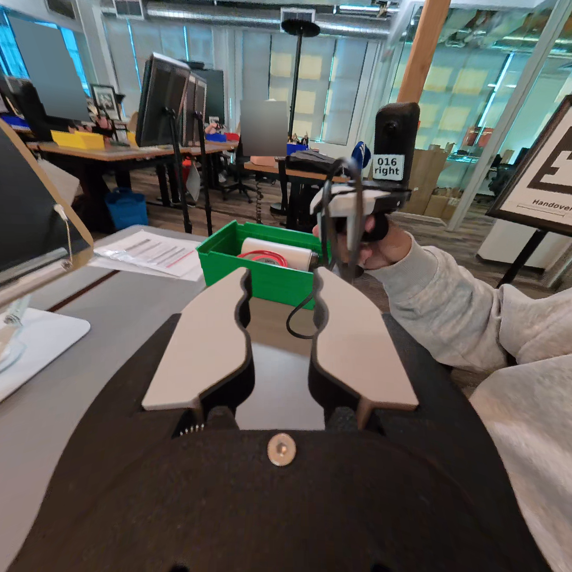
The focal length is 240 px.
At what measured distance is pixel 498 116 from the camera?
430.1cm

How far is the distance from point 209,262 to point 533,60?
4.235m

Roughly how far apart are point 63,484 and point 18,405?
42.5cm

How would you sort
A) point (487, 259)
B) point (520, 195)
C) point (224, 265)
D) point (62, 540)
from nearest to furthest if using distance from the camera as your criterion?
point (62, 540)
point (224, 265)
point (520, 195)
point (487, 259)

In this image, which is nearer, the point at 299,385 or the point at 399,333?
the point at 399,333

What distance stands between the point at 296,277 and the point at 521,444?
380 millimetres

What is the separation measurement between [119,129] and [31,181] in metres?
3.324

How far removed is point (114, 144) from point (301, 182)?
2017 mm

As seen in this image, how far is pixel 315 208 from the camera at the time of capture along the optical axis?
0.752ft

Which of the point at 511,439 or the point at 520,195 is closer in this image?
the point at 511,439

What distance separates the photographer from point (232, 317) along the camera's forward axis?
3.57 inches

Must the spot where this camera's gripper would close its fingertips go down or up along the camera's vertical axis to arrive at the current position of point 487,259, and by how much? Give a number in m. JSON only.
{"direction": "up", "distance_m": 0.287}

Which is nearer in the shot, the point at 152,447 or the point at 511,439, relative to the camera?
the point at 152,447

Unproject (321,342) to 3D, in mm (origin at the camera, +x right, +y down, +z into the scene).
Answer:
(12, 19, 80)

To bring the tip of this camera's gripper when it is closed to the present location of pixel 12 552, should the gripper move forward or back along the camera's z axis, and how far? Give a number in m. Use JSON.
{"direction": "forward", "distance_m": 0.071}

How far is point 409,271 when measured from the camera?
1.166ft

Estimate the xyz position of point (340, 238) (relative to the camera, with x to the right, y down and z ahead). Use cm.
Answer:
(6.2, -5.4, 27.4)

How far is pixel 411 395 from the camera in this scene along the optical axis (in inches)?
2.53

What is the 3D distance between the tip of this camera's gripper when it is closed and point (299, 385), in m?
0.295

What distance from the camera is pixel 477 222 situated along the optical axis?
402.1cm

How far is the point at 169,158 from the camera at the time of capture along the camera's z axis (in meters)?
2.568

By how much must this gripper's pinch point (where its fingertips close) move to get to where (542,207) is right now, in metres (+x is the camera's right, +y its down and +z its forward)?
(0.664, -0.195, 0.477)

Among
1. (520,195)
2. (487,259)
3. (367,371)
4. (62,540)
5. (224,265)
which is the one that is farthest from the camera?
(487,259)

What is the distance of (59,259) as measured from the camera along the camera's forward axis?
1.156ft

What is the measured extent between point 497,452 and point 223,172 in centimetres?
484.0

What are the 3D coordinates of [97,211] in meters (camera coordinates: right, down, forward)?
(-1.771, -0.696, 2.256)

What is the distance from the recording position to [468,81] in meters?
4.642
